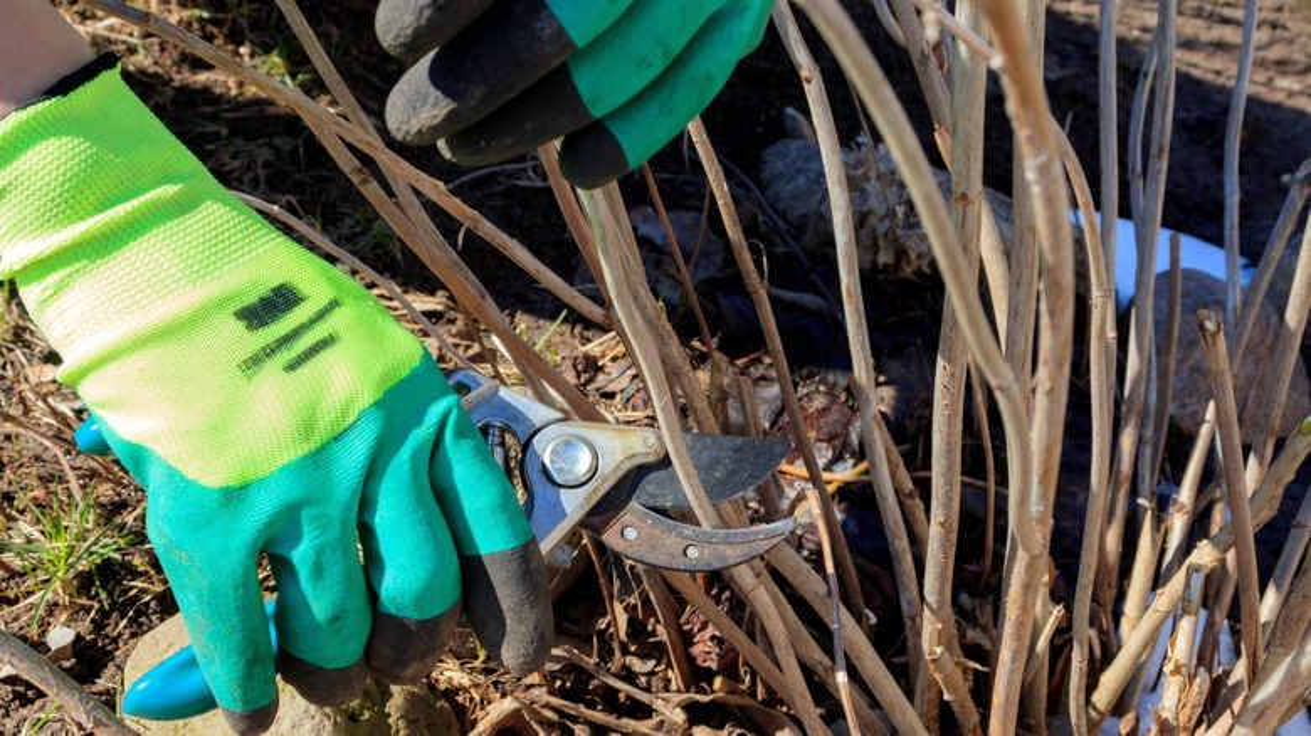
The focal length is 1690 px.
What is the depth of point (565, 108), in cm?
42.4
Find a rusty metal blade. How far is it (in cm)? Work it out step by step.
Location: (686, 541)
Endpoints: (584, 525), (782, 540)
Apparent size = sqrt((782 - 584)^2 + (540 - 525)^2) = 199 px
True size: about 5.7 cm
Depth = focal length * true size / apparent size = 1690 * 5.7 / 199 = 48.4 cm
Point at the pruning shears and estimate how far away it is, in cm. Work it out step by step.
Location: (557, 508)
Endpoints: (128, 689), (784, 442)
Apparent size = sqrt((784 - 128)^2 + (689 - 442)^2) = 701 px
True size: about 20.7 cm
Depth = focal length * true size / apparent size = 1690 * 20.7 / 701 = 49.9 cm
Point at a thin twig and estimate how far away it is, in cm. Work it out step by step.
Location: (859, 331)
Endpoints: (784, 4), (925, 714)
Apparent size = sqrt((925 - 784)^2 + (714 - 4)^2) = 724 px
True size: about 22.3 cm
Depth = focal length * true size / apparent size = 1690 * 22.3 / 724 = 52.1 cm
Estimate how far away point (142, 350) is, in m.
0.49
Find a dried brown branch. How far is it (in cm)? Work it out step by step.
Location: (789, 402)
Endpoints: (698, 120), (844, 699)
Apparent size = sqrt((844 - 698)^2 + (699 - 120)^2) = 597 px
True size: about 20.1 cm
Depth = focal length * true size / apparent size = 1690 * 20.1 / 597 = 56.9 cm
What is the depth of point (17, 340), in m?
0.73
